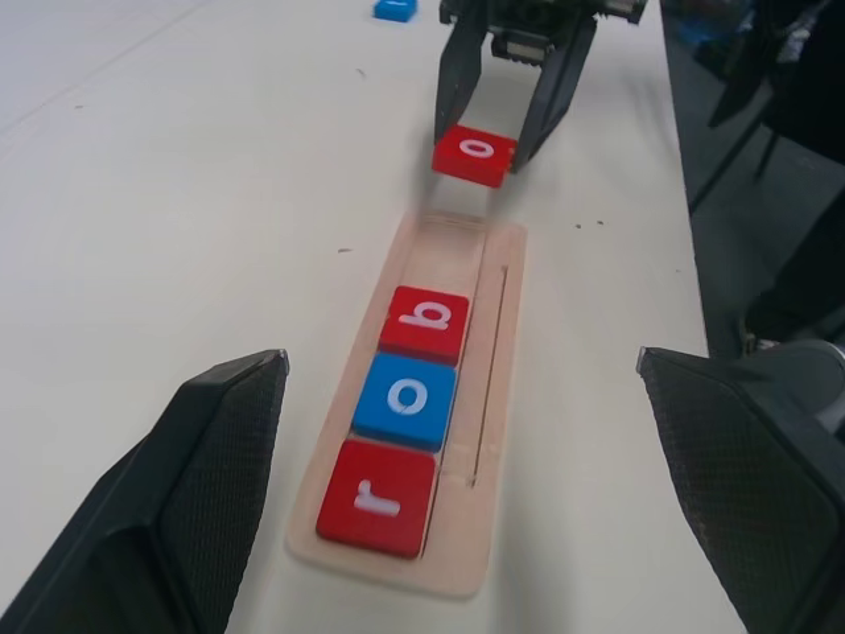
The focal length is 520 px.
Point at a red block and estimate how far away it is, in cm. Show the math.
Position in the image: (427, 320)
Endpoints: (387, 316), (464, 333)
Size in pixels = √((464 − 387)² + (333 − 316)²) = 79 px
Physical size ≈ 3.0 cm
Distance = focal length × physical size ÷ size in pixels = 520 × 3.0 ÷ 79 = 19.7 cm
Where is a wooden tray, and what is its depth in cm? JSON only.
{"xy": [468, 256], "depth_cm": 23.8}
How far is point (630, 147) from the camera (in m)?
0.315
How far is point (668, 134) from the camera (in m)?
0.329
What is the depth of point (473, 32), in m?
0.235
